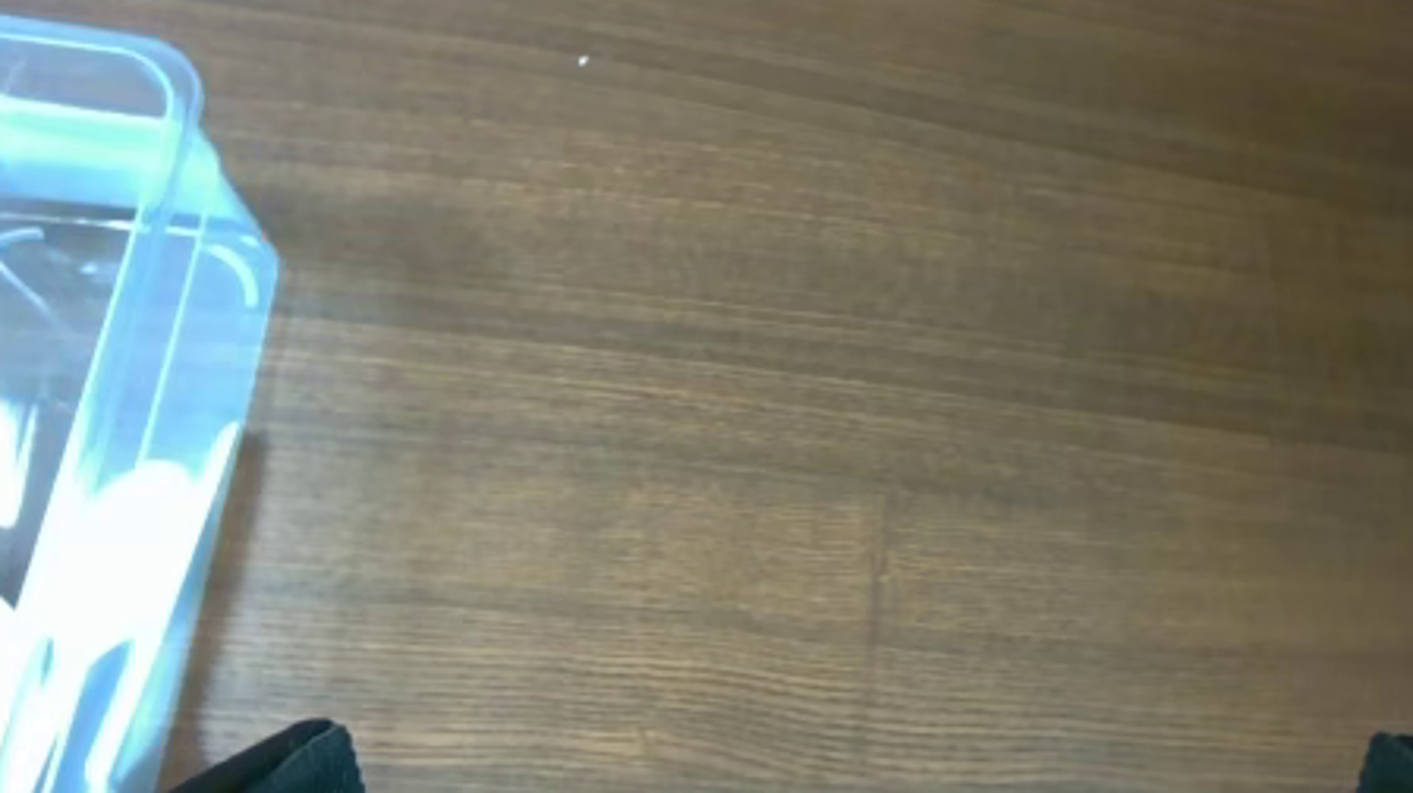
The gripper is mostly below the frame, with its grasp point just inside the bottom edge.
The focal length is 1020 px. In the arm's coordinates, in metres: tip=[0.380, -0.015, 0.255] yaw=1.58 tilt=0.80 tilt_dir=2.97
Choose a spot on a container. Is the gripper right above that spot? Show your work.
Container: pixel (64, 250)
Where the gripper would land: (712, 782)
Gap right in the picture ≈ -0.241 m
Gap up in the picture ≈ 0.176 m
Picture right, in the arm's axes = (cos(yaw), sin(yaw)) = (cos(1.58), sin(1.58)) = (-0.009, 1.000)
Picture up, in the arm's axes = (-sin(yaw), cos(yaw)) = (-1.000, -0.009)
Move = gap right × picture right + gap up × picture up = -0.241 × (-0.009, 1.000) + 0.176 × (-1.000, -0.009) = (-0.174, -0.243) m
Target = tip + move = (0.380, -0.015) + (-0.174, -0.243) = (0.206, -0.258) m
Length of the move = √((-0.174)² + (-0.243)²) = 0.299 m
Lined up (within 0.02 m)? 0.299 ≥ 0.02, so no
